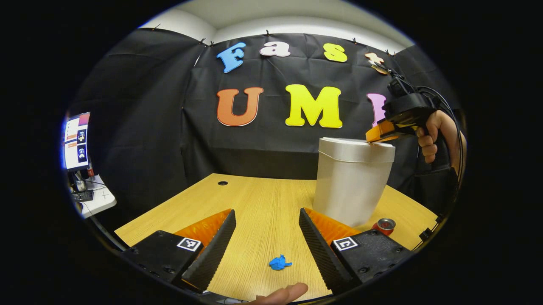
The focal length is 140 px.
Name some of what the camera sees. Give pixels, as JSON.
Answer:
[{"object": "pop can", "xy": [384, 226]}]

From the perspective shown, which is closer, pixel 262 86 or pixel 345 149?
pixel 345 149

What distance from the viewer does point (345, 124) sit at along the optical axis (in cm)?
68.6

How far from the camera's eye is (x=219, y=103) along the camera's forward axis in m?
0.736

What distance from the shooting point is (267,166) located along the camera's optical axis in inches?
29.58

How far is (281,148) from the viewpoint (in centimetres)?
72.4

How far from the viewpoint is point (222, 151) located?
0.763m

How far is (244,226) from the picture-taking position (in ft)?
1.038

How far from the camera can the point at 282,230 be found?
1.009 feet

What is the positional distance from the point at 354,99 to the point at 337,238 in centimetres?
88.7

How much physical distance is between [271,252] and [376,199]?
0.309 metres

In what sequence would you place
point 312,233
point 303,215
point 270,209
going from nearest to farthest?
1. point 312,233
2. point 303,215
3. point 270,209

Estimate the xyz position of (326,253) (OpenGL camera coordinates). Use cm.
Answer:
(3.7, -7.3, -6.2)

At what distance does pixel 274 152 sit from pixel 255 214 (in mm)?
423

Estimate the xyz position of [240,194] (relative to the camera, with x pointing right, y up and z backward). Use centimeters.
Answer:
(-11.7, -17.4, -51.8)

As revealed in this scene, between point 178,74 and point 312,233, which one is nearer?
point 312,233

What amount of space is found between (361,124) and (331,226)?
2.636ft

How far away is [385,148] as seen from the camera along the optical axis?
228 mm
